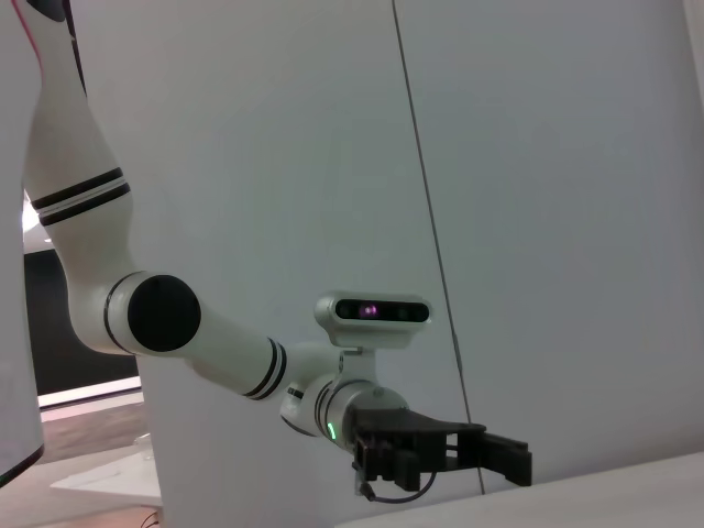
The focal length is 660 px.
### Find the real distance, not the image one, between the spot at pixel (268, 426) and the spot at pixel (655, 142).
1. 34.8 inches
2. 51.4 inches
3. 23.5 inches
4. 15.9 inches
3.

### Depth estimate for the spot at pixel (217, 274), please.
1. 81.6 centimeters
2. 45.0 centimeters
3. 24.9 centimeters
1.

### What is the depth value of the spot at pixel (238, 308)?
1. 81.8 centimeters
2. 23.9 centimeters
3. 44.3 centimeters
1.

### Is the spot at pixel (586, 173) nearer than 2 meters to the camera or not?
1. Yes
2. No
1.

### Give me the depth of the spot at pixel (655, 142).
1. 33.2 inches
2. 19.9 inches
1.

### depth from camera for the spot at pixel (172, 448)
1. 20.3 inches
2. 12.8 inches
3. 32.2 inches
3.

